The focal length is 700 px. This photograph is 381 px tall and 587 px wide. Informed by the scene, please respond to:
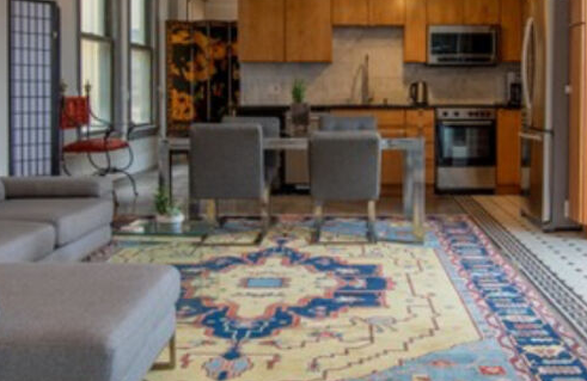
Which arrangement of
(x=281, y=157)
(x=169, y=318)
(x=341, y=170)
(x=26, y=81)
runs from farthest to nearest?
(x=281, y=157) > (x=26, y=81) > (x=341, y=170) > (x=169, y=318)

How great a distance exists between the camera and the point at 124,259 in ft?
14.7

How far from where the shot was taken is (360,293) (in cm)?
371

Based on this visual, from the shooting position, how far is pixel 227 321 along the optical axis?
3.31 metres

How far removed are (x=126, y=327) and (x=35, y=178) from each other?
2.70 meters

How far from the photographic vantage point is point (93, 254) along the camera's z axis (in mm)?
4515

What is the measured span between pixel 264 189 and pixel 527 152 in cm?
227

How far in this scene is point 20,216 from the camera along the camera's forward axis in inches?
149

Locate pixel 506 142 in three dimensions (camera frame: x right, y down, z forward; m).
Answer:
(2.23, -0.50, 7.13)

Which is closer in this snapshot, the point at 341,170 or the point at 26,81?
the point at 341,170

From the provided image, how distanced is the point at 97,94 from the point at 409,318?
20.6ft

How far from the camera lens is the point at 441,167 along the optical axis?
719 cm

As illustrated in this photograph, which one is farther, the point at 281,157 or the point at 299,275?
the point at 281,157

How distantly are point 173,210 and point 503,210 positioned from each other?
2.97m

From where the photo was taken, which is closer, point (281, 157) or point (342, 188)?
point (342, 188)

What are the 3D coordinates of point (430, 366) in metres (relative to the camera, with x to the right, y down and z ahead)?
(0.54, 0.67, 2.75)

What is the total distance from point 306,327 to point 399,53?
5171mm

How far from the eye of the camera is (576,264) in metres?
4.25

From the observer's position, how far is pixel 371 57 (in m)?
7.78

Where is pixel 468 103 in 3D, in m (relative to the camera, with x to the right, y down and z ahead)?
(1.96, -0.98, 7.63)

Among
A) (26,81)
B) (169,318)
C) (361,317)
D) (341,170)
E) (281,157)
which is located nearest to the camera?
(169,318)

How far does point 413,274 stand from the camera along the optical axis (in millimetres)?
4065

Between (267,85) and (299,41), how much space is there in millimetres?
691
